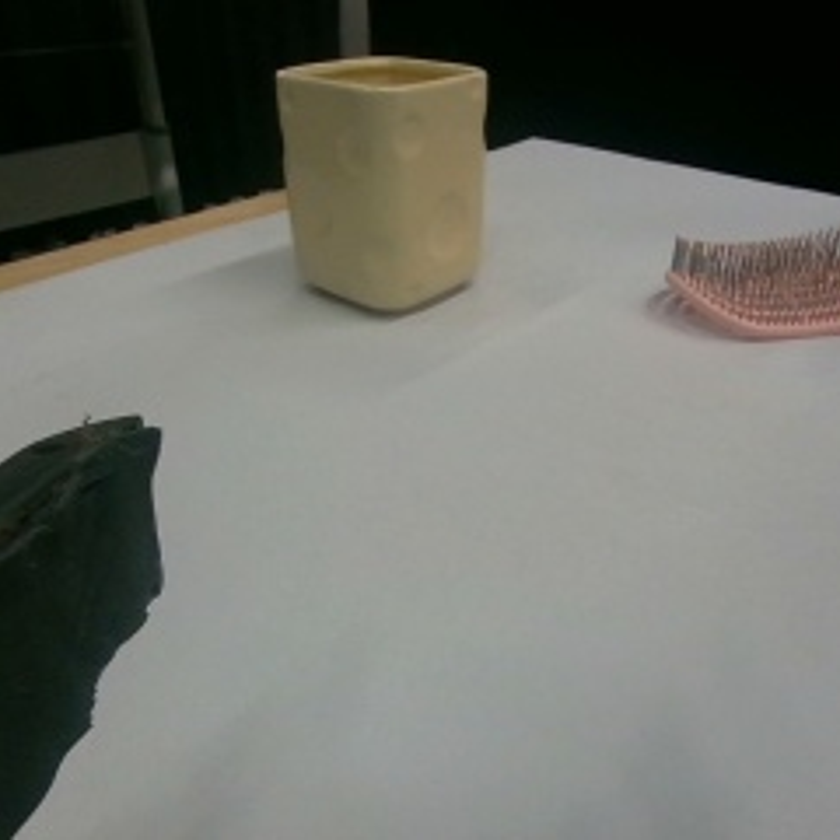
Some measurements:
> What gripper opening do I need for the cup at (386, 173)? I need it in metres. Tell me briefly.
For the cup at (386, 173), the width is 0.099m.
> Please tell me the depth of the cup at (386, 173) as seen from the camera. I need it in metres. Use a full sentence.
The distance between the lens and the cup at (386, 173) is 0.344m.
> From this vantage point, how far off is the hairbrush at (785, 278)? I need it in metres. Use a full sentence.
The distance between the camera and the hairbrush at (785, 278) comes out to 0.398m.
